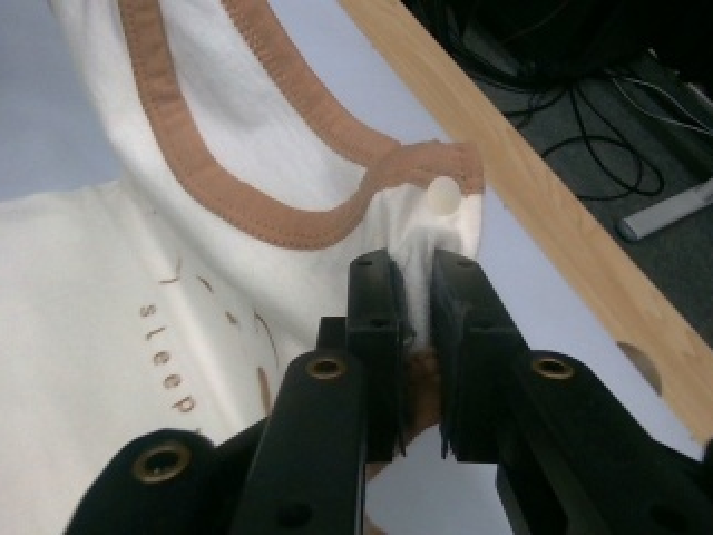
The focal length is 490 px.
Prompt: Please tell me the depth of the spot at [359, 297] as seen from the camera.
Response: ~87 millimeters

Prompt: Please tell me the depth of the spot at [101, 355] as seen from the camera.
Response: ~249 millimeters

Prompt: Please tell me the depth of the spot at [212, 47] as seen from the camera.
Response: ~134 millimeters

